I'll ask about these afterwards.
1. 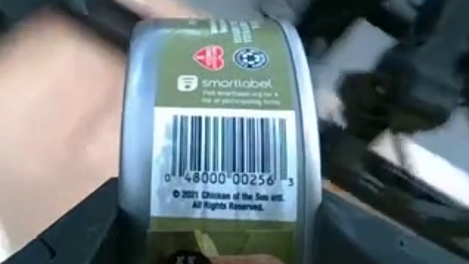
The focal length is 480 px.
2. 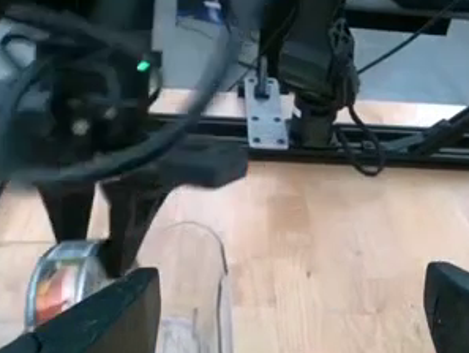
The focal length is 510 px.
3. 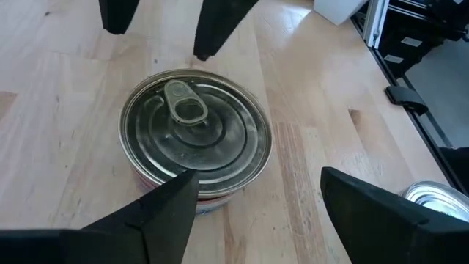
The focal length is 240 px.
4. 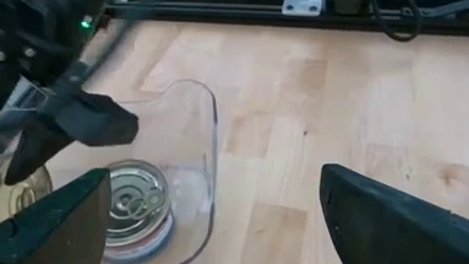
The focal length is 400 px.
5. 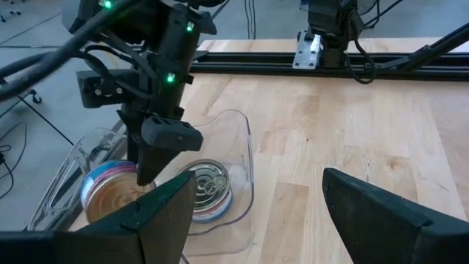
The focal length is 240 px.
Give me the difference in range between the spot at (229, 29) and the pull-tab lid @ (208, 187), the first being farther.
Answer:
about 96.2 in
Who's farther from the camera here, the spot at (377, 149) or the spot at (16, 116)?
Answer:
the spot at (16, 116)
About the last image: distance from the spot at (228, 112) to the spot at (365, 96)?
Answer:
about 10.7 in
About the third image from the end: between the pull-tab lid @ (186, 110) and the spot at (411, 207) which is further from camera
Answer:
the pull-tab lid @ (186, 110)
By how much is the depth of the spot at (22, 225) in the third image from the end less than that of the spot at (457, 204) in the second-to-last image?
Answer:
9.8 in
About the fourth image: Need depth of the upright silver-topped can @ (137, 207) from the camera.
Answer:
about 13.5 in
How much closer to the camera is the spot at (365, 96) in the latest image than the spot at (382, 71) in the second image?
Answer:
91.7 in
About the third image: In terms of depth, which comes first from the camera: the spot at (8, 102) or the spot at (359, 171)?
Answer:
the spot at (8, 102)
